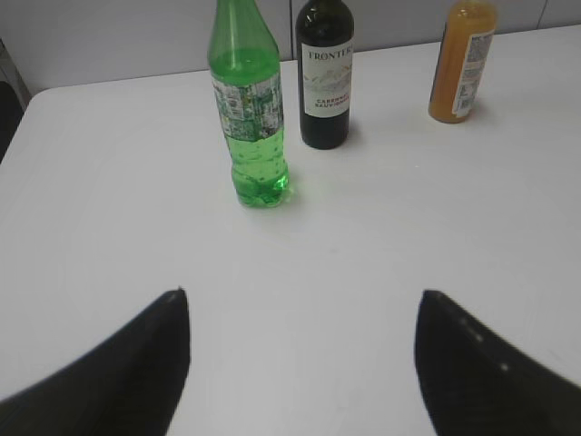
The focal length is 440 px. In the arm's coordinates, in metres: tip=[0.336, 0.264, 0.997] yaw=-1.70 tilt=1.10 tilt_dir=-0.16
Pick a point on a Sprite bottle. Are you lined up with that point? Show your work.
Sprite bottle: pixel (250, 109)
Spot straight below the gripper: below the picture
Gap right in the picture ≈ -0.036 m
Gap up in the picture ≈ 0.270 m
Picture right, in the arm's axes = (cos(yaw), sin(yaw)) = (cos(-1.70), sin(-1.70)) = (-0.129, -0.992)
Picture up, in the arm's axes = (-sin(yaw), cos(yaw)) = (0.992, -0.129)
Move = gap right × picture right + gap up × picture up = -0.036 × (-0.129, -0.992) + 0.270 × (0.992, -0.129) = (0.272, 0.001) m
New position = tip + move = (0.336, 0.264) + (0.272, 0.001) = (0.608, 0.265) m
Length of the move = √(0.272² + 0.001²) = 0.272 m
Lined up (within 0.02 m)? 0.272 ≥ 0.02, so no
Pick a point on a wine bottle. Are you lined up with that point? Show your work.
Wine bottle: pixel (324, 76)
Spot straight below the gripper: below the picture
Gap right in the picture ≈ 0.036 m
Gap up in the picture ≈ 0.365 m
Picture right, in the arm's axes = (cos(yaw), sin(yaw)) = (cos(-1.70), sin(-1.70)) = (-0.129, -0.992)
Picture up, in the arm's axes = (-sin(yaw), cos(yaw)) = (0.992, -0.129)
Move = gap right × picture right + gap up × picture up = 0.036 × (-0.129, -0.992) + 0.365 × (0.992, -0.129) = (0.357, -0.083) m
New position = tip + move = (0.336, 0.264) + (0.357, -0.083) = (0.693, 0.181) m
Length of the move = √(0.357² + (-0.083)²) = 0.367 m
Lined up (within 0.02 m)? 0.367 ≥ 0.02, so no
